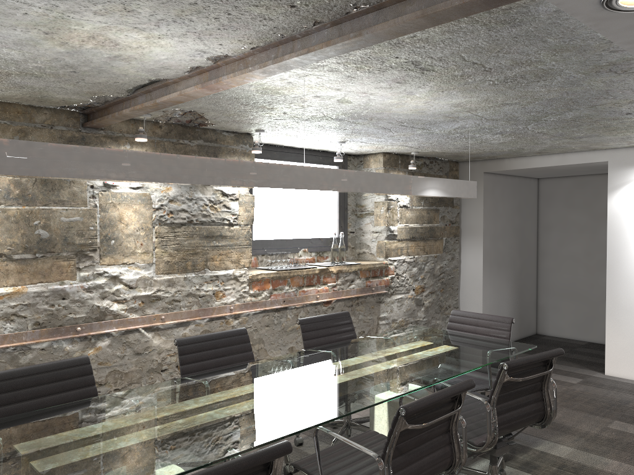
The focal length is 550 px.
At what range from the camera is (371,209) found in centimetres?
554

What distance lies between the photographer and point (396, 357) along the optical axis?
3.09 meters

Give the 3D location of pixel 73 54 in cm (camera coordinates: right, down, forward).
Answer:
(-98, -73, 220)

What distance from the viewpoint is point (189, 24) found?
186cm

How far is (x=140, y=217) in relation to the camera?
11.9 ft

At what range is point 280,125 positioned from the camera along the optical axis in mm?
3853

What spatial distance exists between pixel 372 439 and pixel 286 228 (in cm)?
274

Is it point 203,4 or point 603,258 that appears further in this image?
point 603,258

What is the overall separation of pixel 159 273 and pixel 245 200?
2.88ft

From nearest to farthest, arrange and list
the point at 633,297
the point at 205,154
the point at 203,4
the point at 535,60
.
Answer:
the point at 203,4, the point at 535,60, the point at 205,154, the point at 633,297

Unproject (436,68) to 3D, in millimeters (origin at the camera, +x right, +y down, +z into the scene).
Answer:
(523, -743, 2408)

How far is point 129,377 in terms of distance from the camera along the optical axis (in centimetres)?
361

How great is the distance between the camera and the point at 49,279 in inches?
128

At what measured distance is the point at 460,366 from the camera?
2901mm

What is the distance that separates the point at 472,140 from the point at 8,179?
3.43m

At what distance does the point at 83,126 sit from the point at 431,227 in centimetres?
374

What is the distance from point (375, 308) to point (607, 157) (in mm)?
2611

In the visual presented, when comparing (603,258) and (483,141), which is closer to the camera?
(483,141)

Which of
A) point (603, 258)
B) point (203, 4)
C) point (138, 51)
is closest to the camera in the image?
point (203, 4)

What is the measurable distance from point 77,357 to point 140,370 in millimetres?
1104

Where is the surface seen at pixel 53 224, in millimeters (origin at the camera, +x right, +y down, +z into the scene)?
(-1562, -79, 3255)

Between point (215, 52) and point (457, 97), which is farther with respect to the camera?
point (457, 97)

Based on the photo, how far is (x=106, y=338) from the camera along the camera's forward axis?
350 centimetres
